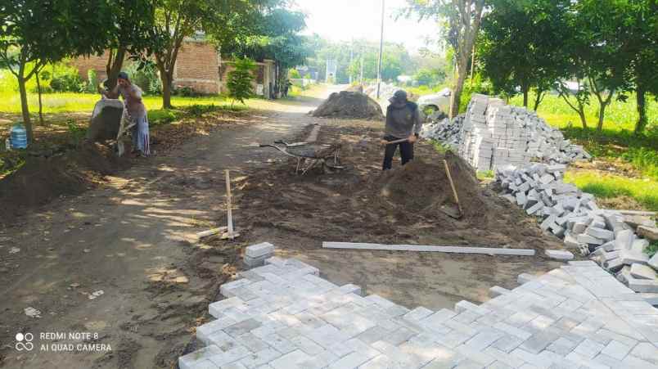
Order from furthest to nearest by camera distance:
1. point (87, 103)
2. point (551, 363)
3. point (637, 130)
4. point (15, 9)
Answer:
point (87, 103), point (637, 130), point (15, 9), point (551, 363)

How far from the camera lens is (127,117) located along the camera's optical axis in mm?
9141

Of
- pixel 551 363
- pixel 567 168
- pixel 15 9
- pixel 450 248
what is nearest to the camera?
pixel 551 363

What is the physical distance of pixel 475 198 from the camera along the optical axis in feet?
22.9

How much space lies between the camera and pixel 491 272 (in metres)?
4.86

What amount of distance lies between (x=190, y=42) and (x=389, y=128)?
22706mm

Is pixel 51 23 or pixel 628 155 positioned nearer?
pixel 51 23

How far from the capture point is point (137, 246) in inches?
195

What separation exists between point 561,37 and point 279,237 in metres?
13.2

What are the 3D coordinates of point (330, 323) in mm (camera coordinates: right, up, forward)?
(9, -1036, 3395)

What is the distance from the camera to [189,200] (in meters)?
6.77

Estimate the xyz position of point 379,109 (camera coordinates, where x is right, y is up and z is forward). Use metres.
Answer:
(2.54, 3.80, 23.02)

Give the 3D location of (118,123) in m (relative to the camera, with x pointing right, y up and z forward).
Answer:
(-4.04, 1.18, 8.74)

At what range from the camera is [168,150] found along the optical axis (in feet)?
33.4

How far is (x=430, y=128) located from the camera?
51.4 ft

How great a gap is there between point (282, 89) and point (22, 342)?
30312mm

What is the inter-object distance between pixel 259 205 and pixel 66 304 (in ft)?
10.4

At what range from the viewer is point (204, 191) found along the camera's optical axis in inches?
287

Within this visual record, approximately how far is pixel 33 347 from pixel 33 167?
4.12 metres

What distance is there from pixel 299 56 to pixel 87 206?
84.1 ft

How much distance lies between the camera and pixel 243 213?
620 cm

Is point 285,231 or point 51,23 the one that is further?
point 51,23

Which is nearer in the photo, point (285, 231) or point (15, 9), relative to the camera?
point (285, 231)
